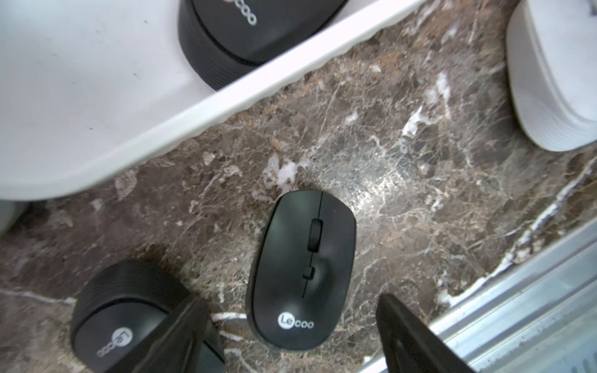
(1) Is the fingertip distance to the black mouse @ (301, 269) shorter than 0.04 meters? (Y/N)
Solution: Y
